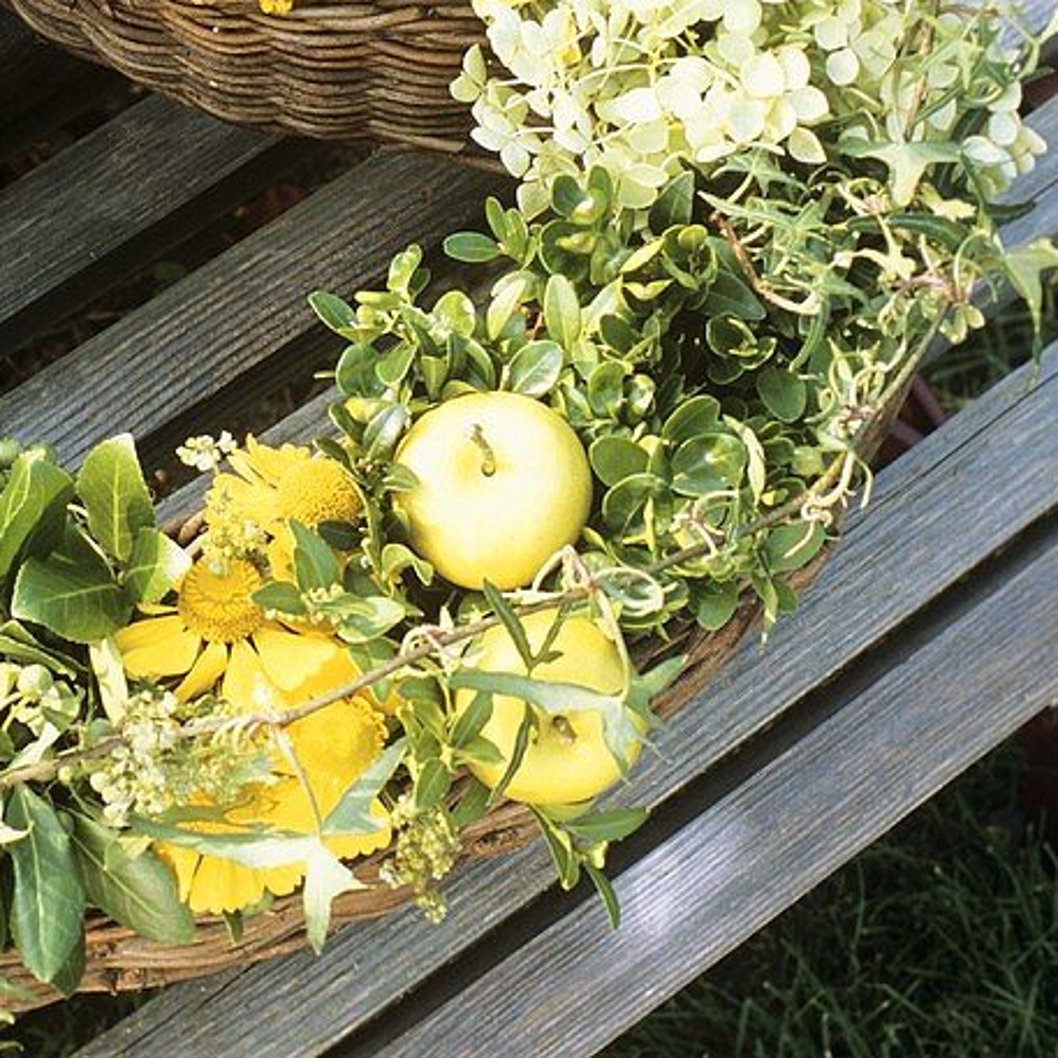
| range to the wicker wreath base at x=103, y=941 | 92.4cm |
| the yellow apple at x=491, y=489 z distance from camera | 91.4cm |
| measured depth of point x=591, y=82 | 95.8cm |
